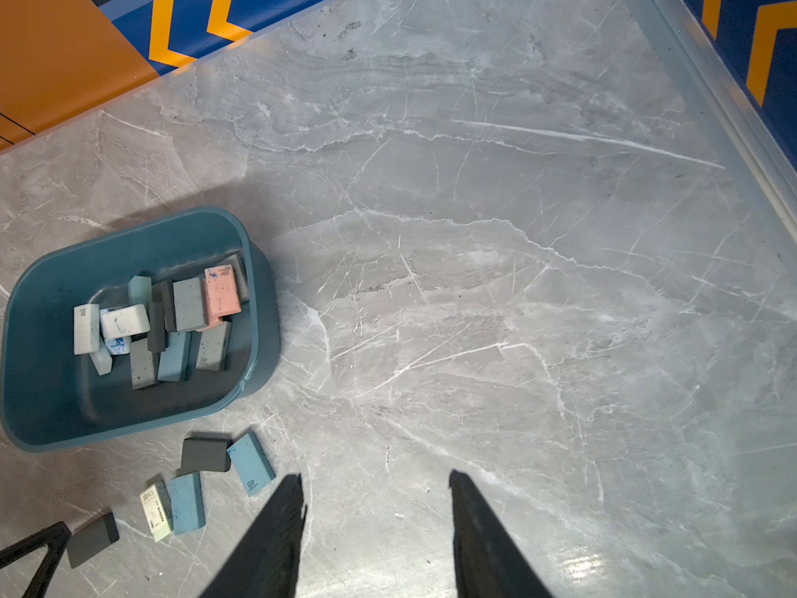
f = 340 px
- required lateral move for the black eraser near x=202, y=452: left
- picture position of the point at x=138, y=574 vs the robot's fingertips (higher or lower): lower
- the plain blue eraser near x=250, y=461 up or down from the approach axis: down
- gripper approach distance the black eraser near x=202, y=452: 15.7 cm
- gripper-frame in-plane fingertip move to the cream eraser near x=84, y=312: 28.7 cm to the left, then 7.2 cm down
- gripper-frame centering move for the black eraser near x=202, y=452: 16.1 cm to the left, then 16.9 cm down
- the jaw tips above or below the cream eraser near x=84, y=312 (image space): below
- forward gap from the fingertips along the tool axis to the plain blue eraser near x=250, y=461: 14.7 cm
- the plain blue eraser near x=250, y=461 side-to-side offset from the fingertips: 11.3 cm to the left
